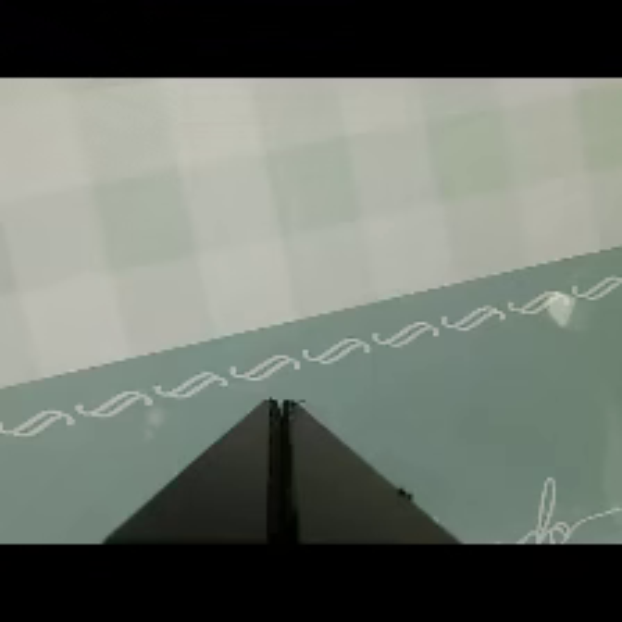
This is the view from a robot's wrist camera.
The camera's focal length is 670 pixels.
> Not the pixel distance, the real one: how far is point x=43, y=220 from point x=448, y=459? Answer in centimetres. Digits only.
21.7
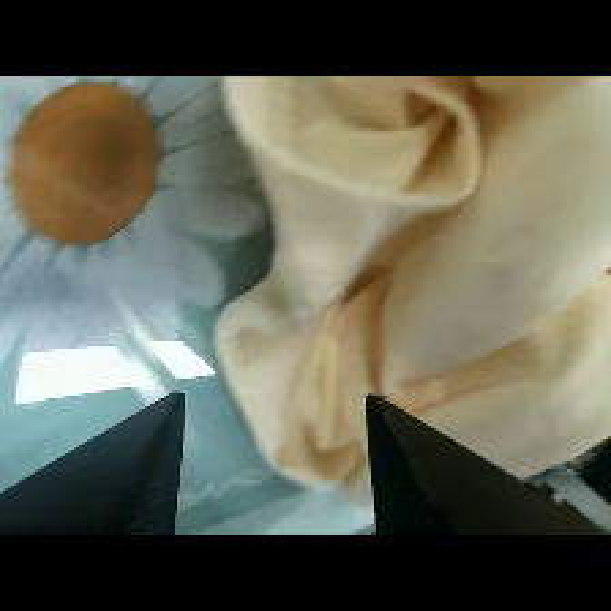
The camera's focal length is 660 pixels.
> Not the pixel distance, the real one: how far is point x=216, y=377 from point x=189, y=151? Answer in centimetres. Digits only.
8.0
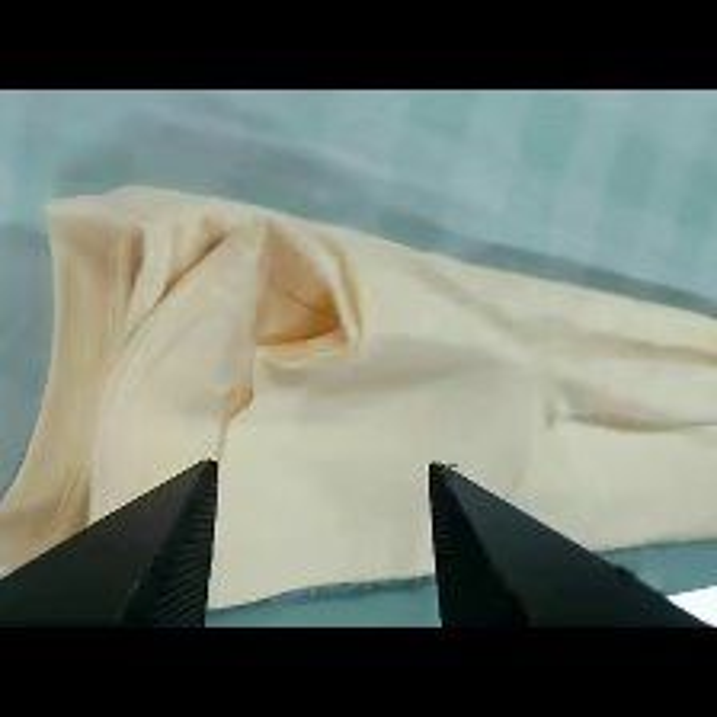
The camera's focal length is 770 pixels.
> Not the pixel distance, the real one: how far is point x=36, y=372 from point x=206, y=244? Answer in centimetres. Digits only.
7.9
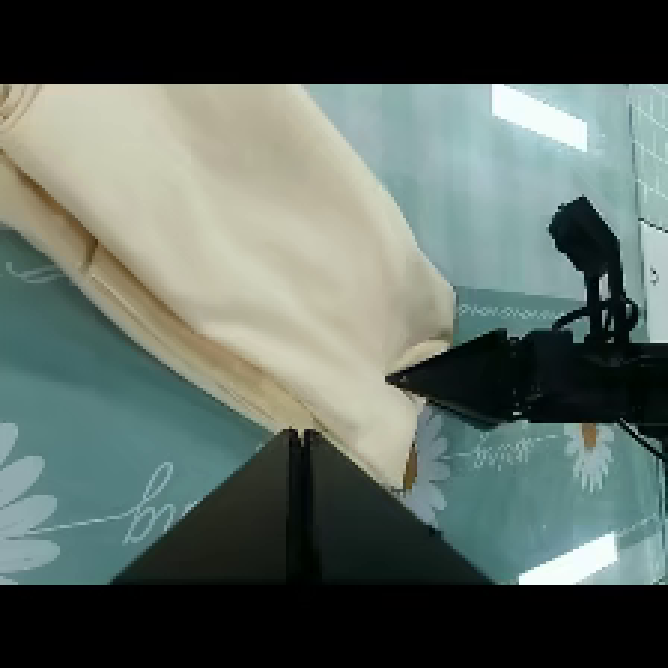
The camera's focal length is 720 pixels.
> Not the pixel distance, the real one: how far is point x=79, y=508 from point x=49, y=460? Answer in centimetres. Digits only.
2.6
